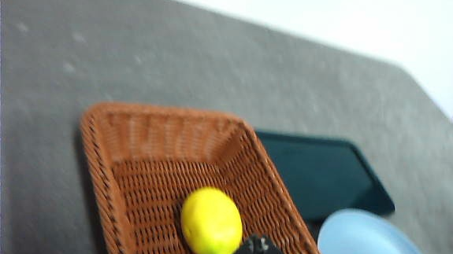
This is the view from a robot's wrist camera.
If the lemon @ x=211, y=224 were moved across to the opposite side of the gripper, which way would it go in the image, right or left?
right
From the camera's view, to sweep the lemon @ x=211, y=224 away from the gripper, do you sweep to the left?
yes
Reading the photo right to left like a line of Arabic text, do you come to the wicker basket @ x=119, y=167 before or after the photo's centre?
after
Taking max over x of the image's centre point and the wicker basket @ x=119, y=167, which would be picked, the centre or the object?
the centre
